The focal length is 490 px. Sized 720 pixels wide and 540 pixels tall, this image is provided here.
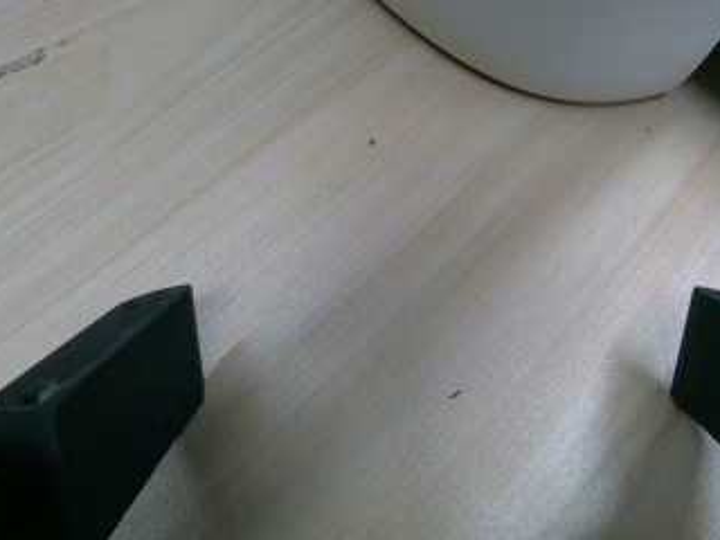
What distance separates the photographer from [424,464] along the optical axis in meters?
0.091

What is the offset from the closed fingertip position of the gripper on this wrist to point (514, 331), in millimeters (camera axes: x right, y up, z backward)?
(15, -6, 11)

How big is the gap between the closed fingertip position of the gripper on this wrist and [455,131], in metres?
0.046

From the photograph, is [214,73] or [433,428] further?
[214,73]

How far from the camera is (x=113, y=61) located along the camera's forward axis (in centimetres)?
14.5

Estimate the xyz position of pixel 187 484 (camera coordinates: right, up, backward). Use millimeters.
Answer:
(-32, -40, -93)

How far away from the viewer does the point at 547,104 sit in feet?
0.420

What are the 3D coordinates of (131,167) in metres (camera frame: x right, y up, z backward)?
(-0.057, 0.026, -0.127)

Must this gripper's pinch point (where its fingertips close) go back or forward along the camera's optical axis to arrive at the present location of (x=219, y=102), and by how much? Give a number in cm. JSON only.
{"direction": "forward", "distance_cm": 2.3}

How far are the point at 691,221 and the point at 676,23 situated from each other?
0.145ft

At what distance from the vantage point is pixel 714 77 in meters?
0.129

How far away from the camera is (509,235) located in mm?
111

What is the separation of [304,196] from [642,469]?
0.301ft

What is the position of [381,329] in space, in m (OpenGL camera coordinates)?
(0.005, -0.013, -0.103)

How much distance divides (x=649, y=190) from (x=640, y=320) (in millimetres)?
35

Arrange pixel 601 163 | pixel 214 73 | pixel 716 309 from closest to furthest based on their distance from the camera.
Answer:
pixel 716 309 < pixel 601 163 < pixel 214 73

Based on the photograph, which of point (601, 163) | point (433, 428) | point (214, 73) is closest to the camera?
point (433, 428)

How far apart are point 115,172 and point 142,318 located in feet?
0.233

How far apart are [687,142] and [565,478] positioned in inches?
3.59

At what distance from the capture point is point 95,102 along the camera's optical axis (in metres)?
0.138

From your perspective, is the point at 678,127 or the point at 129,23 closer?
the point at 678,127

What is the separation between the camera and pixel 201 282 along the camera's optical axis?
0.111 meters

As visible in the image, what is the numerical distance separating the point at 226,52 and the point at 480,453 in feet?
0.416

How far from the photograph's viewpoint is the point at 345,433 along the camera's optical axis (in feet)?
0.310

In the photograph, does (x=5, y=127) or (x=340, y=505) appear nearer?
(x=340, y=505)

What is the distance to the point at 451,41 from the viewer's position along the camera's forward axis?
129mm

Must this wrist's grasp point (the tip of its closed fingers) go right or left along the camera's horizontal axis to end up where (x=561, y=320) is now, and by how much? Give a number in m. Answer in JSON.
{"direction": "right", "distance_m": 0.025}
